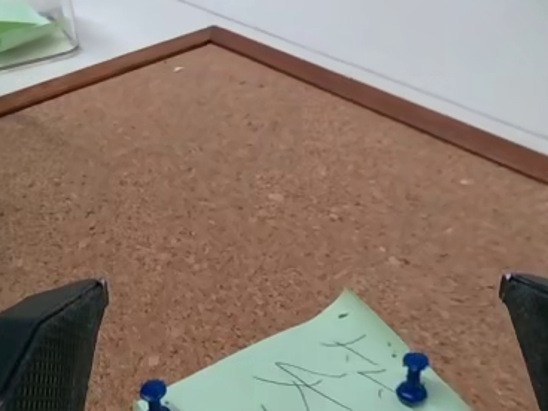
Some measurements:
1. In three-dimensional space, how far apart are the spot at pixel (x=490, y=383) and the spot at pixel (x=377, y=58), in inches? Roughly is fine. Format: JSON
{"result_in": 9}
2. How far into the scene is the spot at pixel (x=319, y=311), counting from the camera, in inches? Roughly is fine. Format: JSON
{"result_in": 7}
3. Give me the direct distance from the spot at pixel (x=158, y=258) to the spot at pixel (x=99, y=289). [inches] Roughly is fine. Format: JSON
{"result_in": 4}
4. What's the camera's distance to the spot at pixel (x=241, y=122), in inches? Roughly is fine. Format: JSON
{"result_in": 11}
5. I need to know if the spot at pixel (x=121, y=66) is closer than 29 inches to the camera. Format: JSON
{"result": true}
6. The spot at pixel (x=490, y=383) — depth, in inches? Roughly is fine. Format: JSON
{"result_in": 6}
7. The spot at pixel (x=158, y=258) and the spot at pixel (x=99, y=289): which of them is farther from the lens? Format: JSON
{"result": "spot at pixel (x=158, y=258)"}
